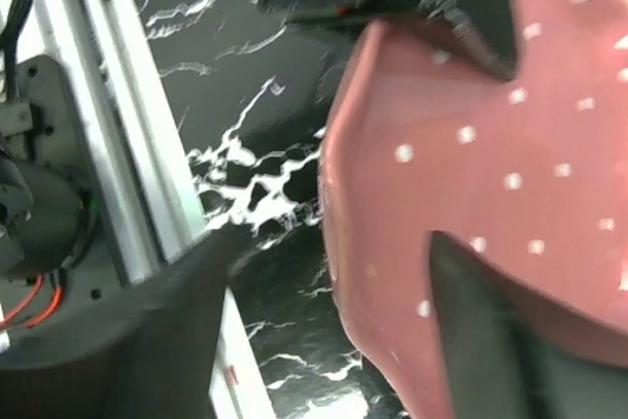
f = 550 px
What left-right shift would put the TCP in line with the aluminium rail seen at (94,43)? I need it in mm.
The off-center distance of the aluminium rail seen at (94,43) from the gripper centerline is 149 millimetres to the left.
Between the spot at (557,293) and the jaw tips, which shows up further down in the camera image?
In the camera image, the spot at (557,293) appears further down.
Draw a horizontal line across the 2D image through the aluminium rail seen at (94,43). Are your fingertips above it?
No.
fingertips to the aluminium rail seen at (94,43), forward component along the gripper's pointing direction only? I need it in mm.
Ignoring sideways offset, the aluminium rail seen at (94,43) is ahead of the fingertips along the gripper's pointing direction by 202 millimetres.
